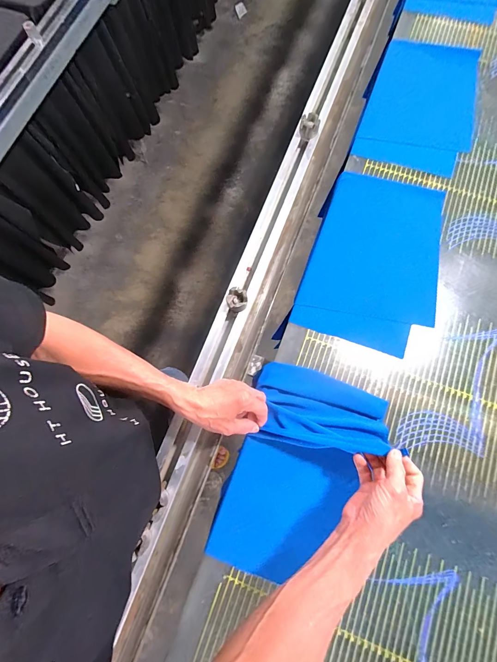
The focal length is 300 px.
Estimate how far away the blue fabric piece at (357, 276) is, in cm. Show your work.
Edges: (404, 183), (354, 343)
Physical span: about 32.3 cm
Span in pixels = sqrt((404 - 354)^2 + (343 - 183)^2) = 168 px
Depth = focal length * physical span / span in pixels = 300 * 32.3 / 168 = 57.7 cm
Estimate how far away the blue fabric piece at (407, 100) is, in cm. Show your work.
Edges: (437, 45), (407, 168)
Physical span: about 27.4 cm
Span in pixels = sqrt((437 - 407)^2 + (168 - 45)^2) = 127 px
Depth = focal length * physical span / span in pixels = 300 * 27.4 / 127 = 64.7 cm
